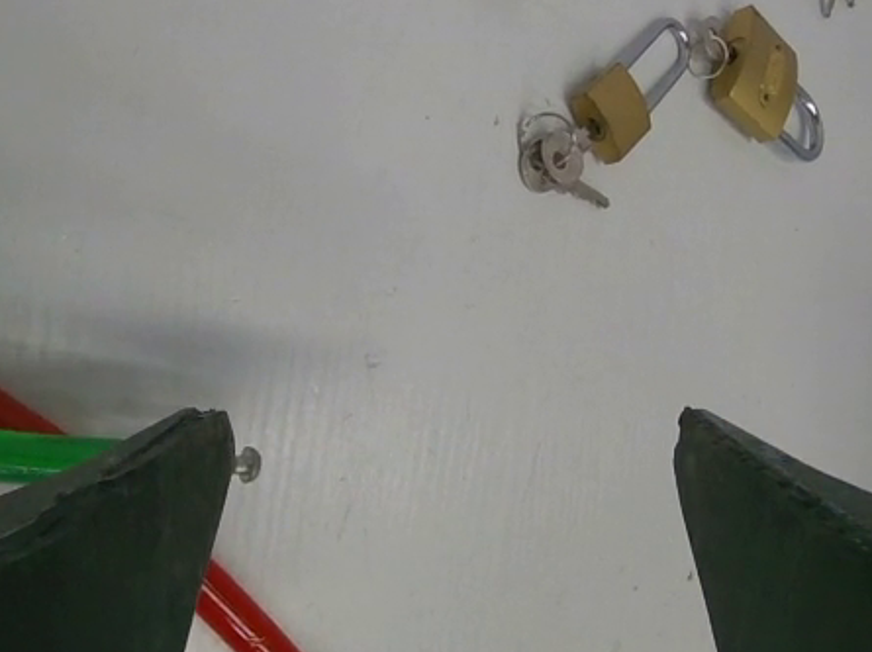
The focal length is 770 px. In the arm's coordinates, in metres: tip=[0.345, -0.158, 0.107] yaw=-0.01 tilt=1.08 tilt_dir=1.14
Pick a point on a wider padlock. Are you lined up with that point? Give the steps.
Wider padlock: at (614, 110)
Where the gripper would land if lowered vertically: (262, 409)
Error right in the image ≈ 0.128 m
Error up in the image ≈ 0.108 m
Image right, in the arm's axes = (cos(yaw), sin(yaw)) = (cos(-0.01), sin(-0.01)) = (1.000, -0.010)
Image up, in the arm's axes = (-sin(yaw), cos(yaw)) = (0.010, 1.000)
Move = error right × image right + error up × image up = 0.128 × (1.000, -0.010) + 0.108 × (0.010, 1.000) = (0.129, 0.107) m
New position = tip + move = (0.345, -0.158) + (0.129, 0.107) = (0.474, -0.051) m
Length of the move = √(0.129² + 0.107²) = 0.168 m
Lined up (within 0.02 m)? 0.168 ≥ 0.02, so no
